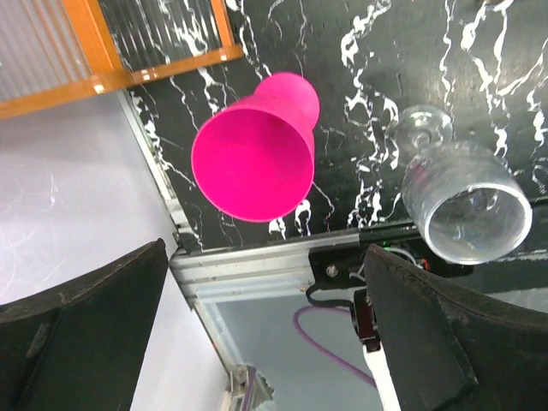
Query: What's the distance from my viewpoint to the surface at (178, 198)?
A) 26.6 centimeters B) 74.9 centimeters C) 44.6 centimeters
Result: C) 44.6 centimeters
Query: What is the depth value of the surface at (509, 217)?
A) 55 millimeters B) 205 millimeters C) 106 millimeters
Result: B) 205 millimeters
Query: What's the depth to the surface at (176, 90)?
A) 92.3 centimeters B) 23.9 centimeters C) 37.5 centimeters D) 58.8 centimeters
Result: C) 37.5 centimeters
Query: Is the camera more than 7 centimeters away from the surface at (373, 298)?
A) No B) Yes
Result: B) Yes
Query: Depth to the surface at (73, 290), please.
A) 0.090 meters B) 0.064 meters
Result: A) 0.090 meters
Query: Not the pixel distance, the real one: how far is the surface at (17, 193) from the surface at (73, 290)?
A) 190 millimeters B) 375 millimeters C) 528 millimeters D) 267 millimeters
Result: D) 267 millimeters
